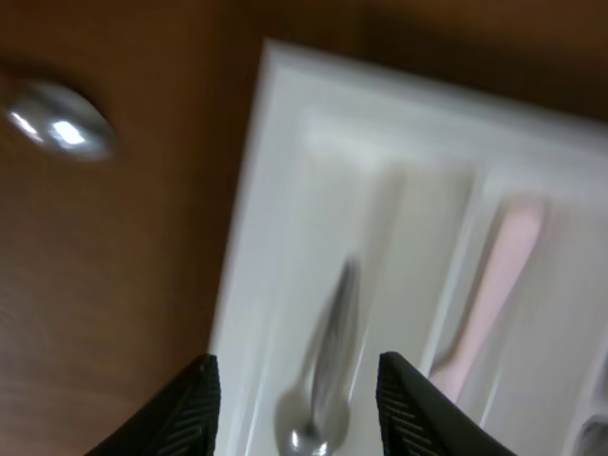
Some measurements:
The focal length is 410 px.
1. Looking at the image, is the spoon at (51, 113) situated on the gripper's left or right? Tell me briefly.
Left, that's it.
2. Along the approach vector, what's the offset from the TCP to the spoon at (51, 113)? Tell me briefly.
127 mm in the pointing direction.
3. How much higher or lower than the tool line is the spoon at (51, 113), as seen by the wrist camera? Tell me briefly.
Target offset 36 mm up.
